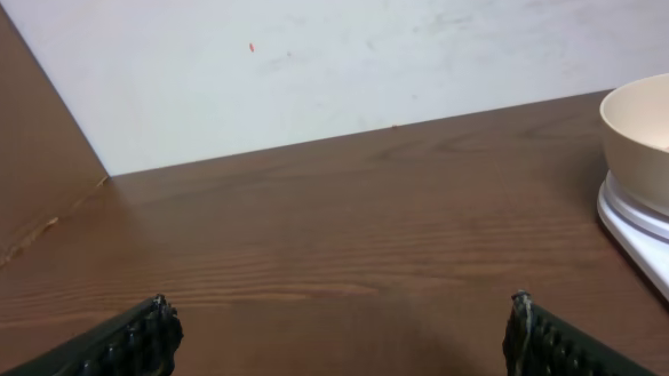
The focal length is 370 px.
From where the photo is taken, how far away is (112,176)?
71.4 centimetres

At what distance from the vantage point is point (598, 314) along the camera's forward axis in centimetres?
25.2

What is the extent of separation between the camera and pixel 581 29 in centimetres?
51.1

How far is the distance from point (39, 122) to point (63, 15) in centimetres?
16.9

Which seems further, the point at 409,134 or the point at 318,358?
the point at 409,134

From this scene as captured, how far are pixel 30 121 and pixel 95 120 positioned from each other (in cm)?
8.9

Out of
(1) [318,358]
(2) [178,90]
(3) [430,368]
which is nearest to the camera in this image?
(3) [430,368]

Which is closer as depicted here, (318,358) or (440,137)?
(318,358)

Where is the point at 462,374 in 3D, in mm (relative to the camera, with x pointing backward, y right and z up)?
(-243, 86, -125)

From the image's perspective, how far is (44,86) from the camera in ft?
2.00

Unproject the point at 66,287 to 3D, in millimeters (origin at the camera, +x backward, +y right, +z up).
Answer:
(-446, -319, -119)

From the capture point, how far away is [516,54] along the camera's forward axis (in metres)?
0.54

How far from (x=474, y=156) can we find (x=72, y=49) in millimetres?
625

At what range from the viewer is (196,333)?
33.4cm

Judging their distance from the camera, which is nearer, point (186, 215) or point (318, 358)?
point (318, 358)

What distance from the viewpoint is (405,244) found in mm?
364

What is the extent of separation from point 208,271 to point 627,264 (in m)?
0.39

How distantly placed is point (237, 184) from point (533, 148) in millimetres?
416

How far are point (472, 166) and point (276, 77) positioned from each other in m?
0.33

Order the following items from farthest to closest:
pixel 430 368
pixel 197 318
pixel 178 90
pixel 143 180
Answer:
pixel 143 180, pixel 178 90, pixel 197 318, pixel 430 368

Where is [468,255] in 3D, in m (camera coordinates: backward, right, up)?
(-0.330, 0.121, -0.061)

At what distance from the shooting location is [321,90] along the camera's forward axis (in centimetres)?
58.7

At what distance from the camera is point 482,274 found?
1.013 feet
